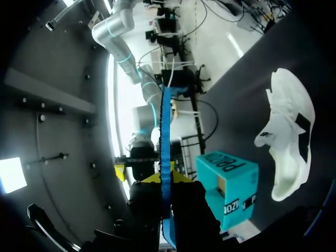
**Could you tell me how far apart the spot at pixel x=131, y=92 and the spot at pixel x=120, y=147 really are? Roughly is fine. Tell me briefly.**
Best guess: 1.8 metres.

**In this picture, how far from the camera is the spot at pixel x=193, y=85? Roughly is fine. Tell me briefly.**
2.3 metres.

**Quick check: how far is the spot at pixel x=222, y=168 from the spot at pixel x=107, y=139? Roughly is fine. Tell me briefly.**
Best guess: 3.2 metres.

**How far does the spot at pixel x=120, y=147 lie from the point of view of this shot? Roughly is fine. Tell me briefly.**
3.2 metres from the camera.

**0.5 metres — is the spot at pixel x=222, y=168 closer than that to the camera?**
yep

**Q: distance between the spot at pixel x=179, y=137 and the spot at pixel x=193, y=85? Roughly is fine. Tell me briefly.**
Straight line: 1.4 metres.

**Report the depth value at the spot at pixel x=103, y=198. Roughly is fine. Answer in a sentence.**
It's about 2.5 metres away.

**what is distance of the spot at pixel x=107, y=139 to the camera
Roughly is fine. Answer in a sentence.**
Its depth is about 2.9 metres.

